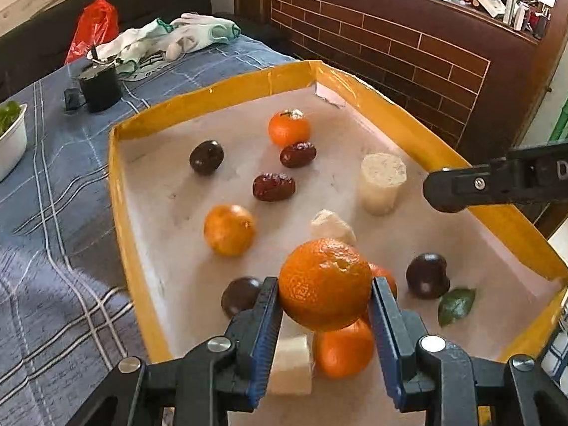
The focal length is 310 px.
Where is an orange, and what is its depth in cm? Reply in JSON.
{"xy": [326, 280], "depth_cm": 10.2}
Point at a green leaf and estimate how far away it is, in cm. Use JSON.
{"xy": [456, 305], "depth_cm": 17.5}
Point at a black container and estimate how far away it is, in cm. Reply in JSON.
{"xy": [98, 80], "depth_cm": 29.4}
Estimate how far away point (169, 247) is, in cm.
19.6
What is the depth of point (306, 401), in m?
0.140
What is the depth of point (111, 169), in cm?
18.7
